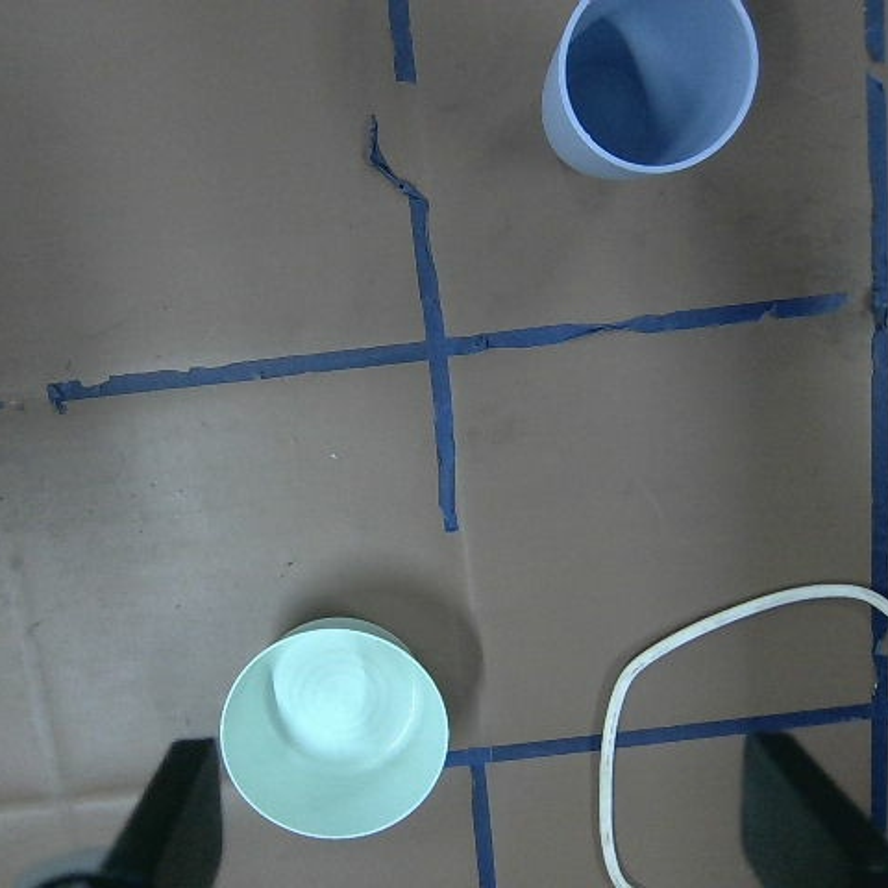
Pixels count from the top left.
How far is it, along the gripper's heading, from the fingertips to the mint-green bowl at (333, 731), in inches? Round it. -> 13 inches.
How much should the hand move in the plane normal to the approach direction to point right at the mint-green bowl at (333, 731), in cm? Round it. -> 6 centimetres to the left and 14 centimetres down.
